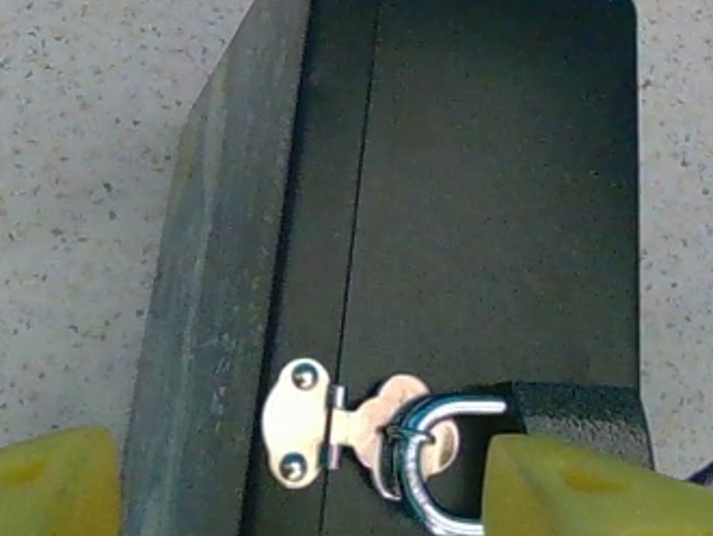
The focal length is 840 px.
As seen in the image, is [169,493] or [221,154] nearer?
[169,493]

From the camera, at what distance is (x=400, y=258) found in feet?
0.568

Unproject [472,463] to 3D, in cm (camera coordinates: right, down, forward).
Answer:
(2.1, 3.6, 16.4)

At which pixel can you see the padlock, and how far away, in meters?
[580,411], 0.170 meters

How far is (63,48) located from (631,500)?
31.4 cm

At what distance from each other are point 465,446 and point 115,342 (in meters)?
0.193

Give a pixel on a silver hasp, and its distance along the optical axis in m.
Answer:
(320,422), 0.160 m

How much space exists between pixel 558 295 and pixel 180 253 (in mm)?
134

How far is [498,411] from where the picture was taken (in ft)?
0.544

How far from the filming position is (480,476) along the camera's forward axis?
165mm

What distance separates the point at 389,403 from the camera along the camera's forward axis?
0.165m

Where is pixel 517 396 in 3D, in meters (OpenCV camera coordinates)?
(0.030, 0.024, 0.167)

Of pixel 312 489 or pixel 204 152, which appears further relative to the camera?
pixel 204 152

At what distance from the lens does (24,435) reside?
0.305m

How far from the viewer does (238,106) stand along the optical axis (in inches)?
8.93

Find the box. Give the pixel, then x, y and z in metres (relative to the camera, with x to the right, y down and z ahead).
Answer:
(461,148), at (0.022, -0.026, 0.183)

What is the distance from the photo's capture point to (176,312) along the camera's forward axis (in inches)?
10.25

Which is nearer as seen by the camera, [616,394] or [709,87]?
[616,394]

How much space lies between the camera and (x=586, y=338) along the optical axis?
0.186 metres
